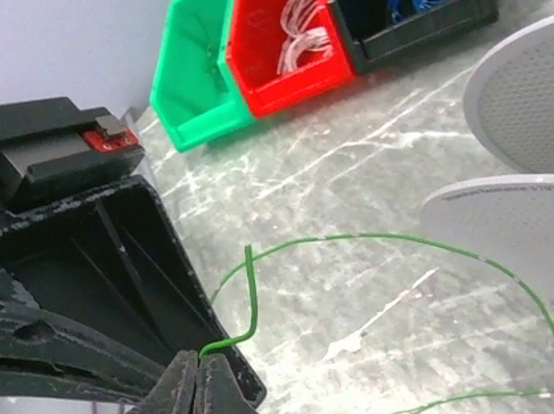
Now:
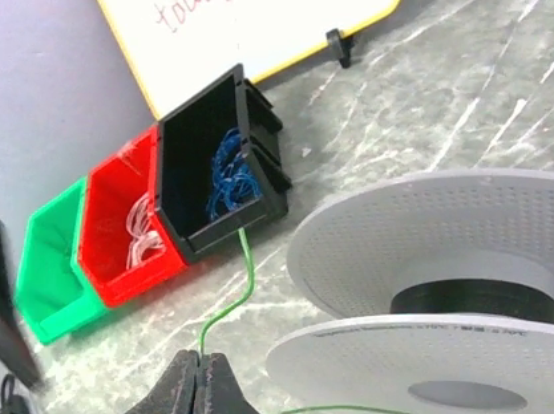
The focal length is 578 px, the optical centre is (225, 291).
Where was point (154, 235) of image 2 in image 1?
[318, 34]
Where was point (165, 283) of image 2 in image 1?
[323, 94]
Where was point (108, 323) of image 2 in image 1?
[250, 134]
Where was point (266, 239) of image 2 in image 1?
[461, 50]
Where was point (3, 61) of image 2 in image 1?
out of view
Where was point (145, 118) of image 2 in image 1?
out of view
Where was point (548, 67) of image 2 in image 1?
out of view
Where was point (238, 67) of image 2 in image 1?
out of view
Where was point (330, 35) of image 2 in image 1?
out of view
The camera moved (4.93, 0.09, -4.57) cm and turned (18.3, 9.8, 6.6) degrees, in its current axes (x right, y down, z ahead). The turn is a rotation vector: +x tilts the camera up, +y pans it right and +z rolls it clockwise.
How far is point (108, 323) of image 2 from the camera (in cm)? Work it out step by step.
Match in image 1: (250, 134)
Lens distortion: small
With the camera's turn undone = (250, 134) rotated by (-18.3, -9.8, -6.6) degrees = (144, 326)
Disparity in x = 144 - 108 = 36 px
Pixels from centre = 144 - 225 = -81 px
Depth = (focal length * move right - pixels from centre * move ahead) / disparity = (578 * 4.93 - (-81) * (-4.57)) / 36 = (2849.54 - 370.17) / 36 = 2479.37 / 36 = 68.9 cm
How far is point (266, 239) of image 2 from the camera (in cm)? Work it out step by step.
Match in image 1: (461, 50)
Lens distortion: small
With the camera's turn undone = (461, 50) rotated by (-18.3, -9.8, -6.6) degrees = (323, 237)
Disparity in x = 323 - 266 = 57 px
Pixels from centre = 323 - 225 = 98 px
Depth = (focal length * move right - pixels from centre * move ahead) / disparity = (578 * 4.93 - 98 * (-4.57)) / 57 = (2849.54 - (-447.86)) / 57 = 3297.4 / 57 = 57.8 cm
